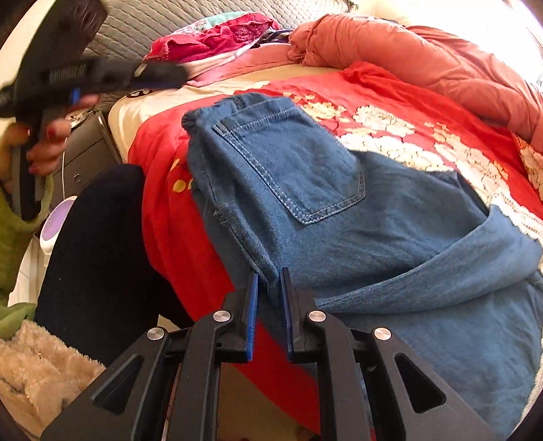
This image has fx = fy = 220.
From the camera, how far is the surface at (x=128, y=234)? 20 cm
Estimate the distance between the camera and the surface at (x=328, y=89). 39 cm
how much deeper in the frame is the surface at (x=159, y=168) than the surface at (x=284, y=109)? 5 cm
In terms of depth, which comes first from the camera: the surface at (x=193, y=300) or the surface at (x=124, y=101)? the surface at (x=193, y=300)
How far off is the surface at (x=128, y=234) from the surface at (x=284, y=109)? 21 cm
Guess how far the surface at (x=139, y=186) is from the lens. 23 cm
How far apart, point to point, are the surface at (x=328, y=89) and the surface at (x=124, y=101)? 68 cm
